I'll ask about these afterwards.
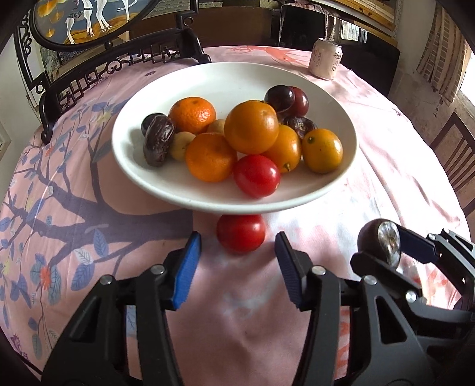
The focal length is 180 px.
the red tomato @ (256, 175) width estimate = 0.029 m
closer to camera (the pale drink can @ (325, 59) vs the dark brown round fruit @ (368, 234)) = the dark brown round fruit
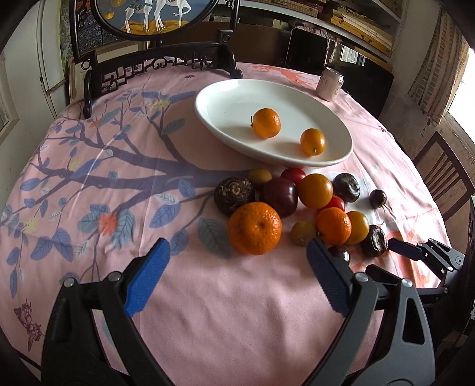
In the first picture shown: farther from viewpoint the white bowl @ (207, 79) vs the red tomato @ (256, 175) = the white bowl
